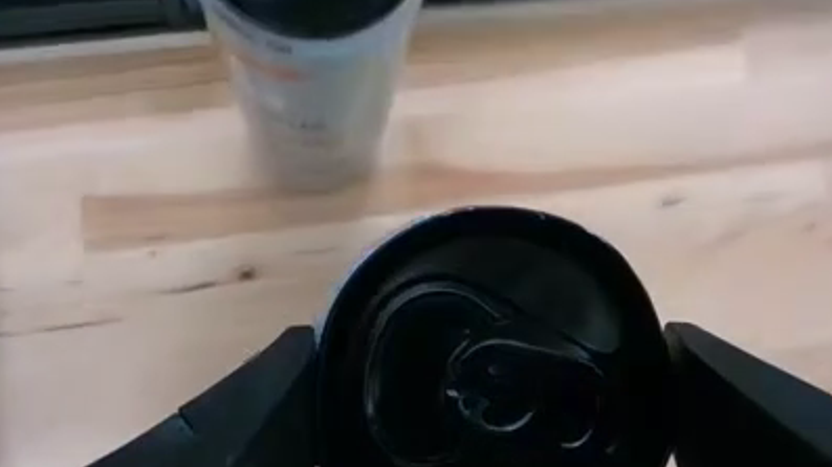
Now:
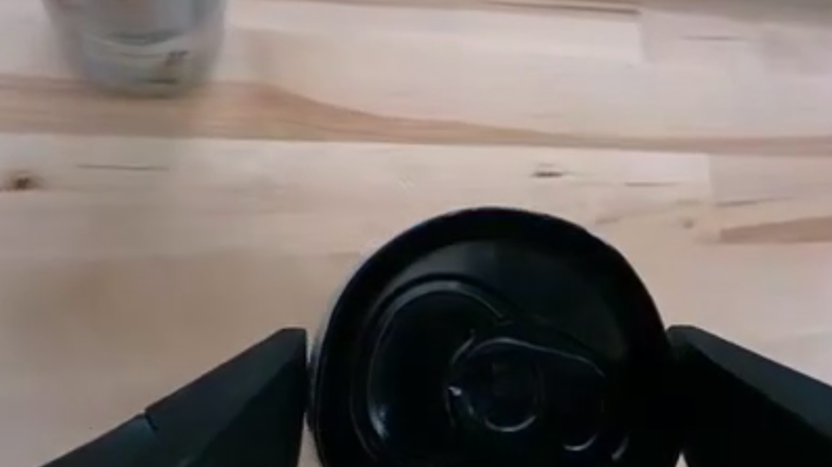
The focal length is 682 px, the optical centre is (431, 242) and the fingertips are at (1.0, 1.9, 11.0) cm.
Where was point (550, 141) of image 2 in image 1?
[671, 171]
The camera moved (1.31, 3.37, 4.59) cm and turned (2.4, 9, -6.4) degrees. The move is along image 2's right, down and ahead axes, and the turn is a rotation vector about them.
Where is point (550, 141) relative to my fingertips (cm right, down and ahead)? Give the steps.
In image 1: (671, 171)
Lens distortion: small
Without the rotation = (671, 171) rotated by (-2.4, -9, 6.4) degrees = (560, 222)
Shift in y = 222 - 141 = 81 px
Pixels from centre = 222 - 242 = -20 px
Depth = (focal length · move down - pixels from centre · move ahead) / shift = (682 · 3.37 - (-20) · 4.59) / 81 = (2298.34 - (-91.8)) / 81 = 2390.14 / 81 = 29.5 cm
Right of the camera = (x - centre x) · depth / focal length = (550 - 431) · 29.5 / 682 = 5.1 cm
Down from the camera = (y - centre y) · depth / focal length = (141 - 242) · 29.5 / 682 = -4.4 cm
Offset = (right, down, depth) - fingertips = (5.1, -4.4, 29.5) - (1.0, 1.9, 11.0) = (4.1, -6.3, 18.5) cm
Between the fingers? no
